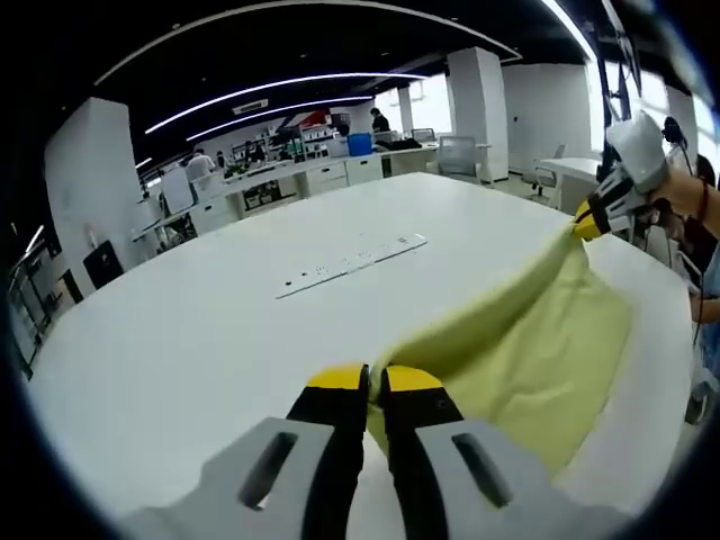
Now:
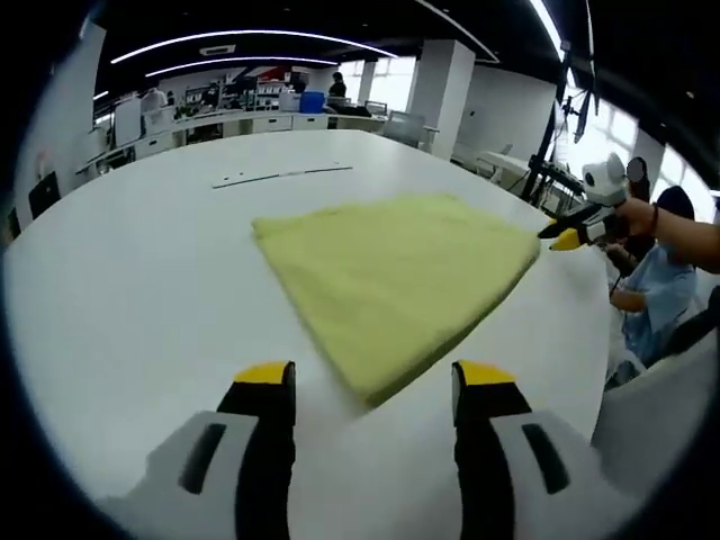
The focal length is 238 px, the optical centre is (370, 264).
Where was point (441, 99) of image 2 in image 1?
[483, 112]
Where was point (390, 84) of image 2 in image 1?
[429, 107]
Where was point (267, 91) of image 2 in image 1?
[312, 137]
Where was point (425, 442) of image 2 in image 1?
out of view
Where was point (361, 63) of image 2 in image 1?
[394, 91]
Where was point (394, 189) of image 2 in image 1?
[478, 272]
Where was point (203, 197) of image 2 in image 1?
[265, 315]
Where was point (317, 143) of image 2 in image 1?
[379, 205]
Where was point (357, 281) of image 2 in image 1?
hidden
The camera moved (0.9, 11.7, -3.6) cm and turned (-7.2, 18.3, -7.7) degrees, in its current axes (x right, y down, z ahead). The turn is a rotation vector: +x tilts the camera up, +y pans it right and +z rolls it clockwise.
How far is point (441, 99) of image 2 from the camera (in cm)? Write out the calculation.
Match in image 1: (483, 112)
Lens distortion: too large to triangulate
Estimated depth ≈ 336.0 cm
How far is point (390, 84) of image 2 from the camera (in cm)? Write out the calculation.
Match in image 1: (429, 107)
Lens distortion: too large to triangulate
Estimated depth ≈ 450.2 cm
